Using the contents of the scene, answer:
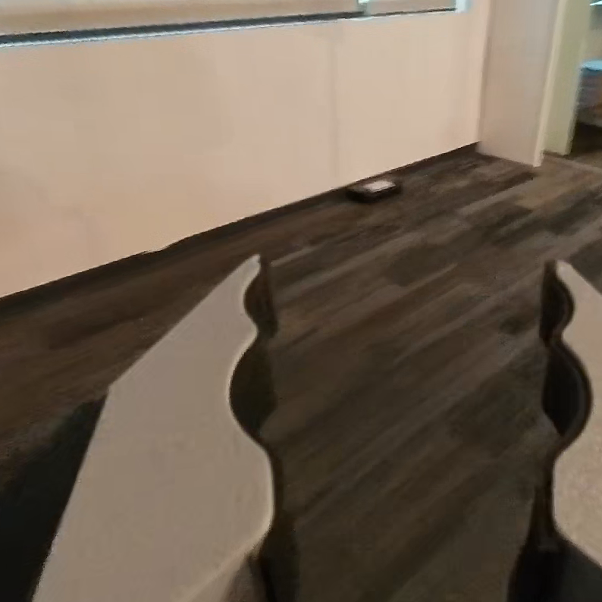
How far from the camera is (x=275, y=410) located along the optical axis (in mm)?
1602

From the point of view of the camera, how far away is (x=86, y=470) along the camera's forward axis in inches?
3.38

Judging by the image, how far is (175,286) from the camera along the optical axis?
221.6 centimetres

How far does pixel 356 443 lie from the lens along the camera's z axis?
147.3 centimetres

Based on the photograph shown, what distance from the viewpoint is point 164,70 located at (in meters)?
2.180

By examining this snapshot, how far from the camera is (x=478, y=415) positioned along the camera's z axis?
1515mm

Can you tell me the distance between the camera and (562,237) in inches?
96.46

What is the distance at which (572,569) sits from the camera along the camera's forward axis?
0.208 ft
